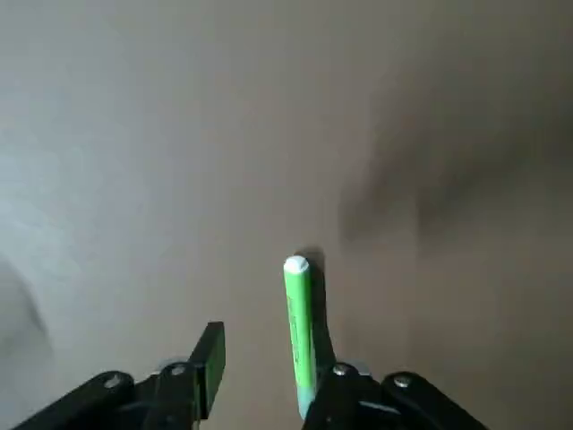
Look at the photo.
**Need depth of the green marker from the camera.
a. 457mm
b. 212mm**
b.

